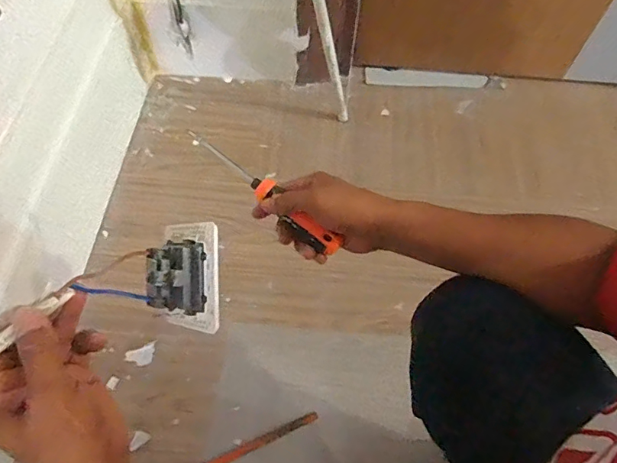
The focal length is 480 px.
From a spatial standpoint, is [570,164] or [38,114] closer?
[38,114]

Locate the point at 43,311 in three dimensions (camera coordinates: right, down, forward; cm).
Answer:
(-18.3, 5.5, 33.0)

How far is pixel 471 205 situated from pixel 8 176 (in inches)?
31.44

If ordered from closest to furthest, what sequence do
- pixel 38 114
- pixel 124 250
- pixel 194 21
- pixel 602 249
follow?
pixel 602 249 → pixel 38 114 → pixel 124 250 → pixel 194 21

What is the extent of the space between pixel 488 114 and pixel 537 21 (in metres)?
0.23

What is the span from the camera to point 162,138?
1005mm

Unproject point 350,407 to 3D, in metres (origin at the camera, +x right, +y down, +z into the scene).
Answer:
(0.067, 0.276, 0.753)

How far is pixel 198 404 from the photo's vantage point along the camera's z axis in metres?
0.75

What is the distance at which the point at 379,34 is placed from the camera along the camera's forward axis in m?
1.06

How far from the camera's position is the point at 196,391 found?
2.503 feet

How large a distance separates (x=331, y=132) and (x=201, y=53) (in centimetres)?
33.0

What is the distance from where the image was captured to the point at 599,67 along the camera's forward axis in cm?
108.7

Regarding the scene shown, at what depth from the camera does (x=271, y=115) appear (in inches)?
40.94

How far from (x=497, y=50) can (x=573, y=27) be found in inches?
6.27

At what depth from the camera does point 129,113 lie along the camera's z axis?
0.98 meters

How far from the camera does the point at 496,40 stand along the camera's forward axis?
107.9 centimetres

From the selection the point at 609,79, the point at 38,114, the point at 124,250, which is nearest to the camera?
the point at 38,114

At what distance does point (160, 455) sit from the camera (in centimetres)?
71.0

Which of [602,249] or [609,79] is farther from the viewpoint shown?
[609,79]

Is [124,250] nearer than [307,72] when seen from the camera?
Yes

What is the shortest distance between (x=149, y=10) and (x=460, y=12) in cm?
65.2

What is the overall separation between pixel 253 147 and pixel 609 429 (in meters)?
0.81

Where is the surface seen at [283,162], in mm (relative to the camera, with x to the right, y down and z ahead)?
(-51, -142, 987)
